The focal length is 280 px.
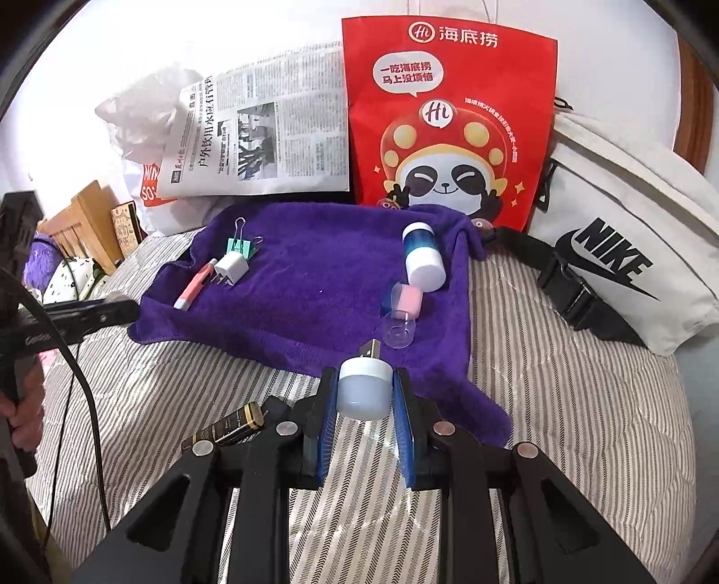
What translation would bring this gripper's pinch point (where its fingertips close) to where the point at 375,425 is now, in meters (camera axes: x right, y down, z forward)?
(0.006, 0.050, 0.057)

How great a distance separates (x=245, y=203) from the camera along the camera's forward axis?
0.362 metres

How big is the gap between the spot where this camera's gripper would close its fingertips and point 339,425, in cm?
8.0

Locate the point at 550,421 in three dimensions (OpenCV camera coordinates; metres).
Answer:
(0.147, 0.093, 0.170)

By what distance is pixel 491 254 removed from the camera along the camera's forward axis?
312mm

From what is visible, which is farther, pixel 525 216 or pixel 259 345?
pixel 525 216

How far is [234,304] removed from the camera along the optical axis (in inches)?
10.67

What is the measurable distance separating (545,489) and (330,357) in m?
0.155

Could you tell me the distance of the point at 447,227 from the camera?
29.5 cm

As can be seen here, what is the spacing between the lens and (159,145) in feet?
0.852

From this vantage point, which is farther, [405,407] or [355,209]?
[355,209]

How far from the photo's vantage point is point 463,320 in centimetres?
20.3

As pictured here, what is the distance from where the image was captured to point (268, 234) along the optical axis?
1.167 feet

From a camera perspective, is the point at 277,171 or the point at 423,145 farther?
the point at 277,171

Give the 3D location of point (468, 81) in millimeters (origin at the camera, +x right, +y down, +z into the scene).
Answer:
(106, -231, 202)

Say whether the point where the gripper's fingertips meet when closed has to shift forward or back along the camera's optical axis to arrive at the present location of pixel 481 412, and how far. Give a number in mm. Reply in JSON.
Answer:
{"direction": "forward", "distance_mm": 30}

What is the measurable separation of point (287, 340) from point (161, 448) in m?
0.156

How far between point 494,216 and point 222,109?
1.285 feet

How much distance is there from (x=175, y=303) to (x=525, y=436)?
375mm

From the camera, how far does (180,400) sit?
0.200m

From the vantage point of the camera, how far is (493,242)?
0.298m

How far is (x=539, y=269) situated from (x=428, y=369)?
0.725ft

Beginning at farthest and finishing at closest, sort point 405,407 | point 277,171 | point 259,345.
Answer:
1. point 277,171
2. point 259,345
3. point 405,407

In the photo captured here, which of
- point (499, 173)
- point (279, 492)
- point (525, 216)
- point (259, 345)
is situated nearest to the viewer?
point (279, 492)

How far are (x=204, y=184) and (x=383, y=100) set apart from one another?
248mm

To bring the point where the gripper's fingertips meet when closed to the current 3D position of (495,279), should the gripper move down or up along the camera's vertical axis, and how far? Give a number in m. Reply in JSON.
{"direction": "up", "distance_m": 0.065}

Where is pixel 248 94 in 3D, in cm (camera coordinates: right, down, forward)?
(-15.2, -27.3, 25.8)
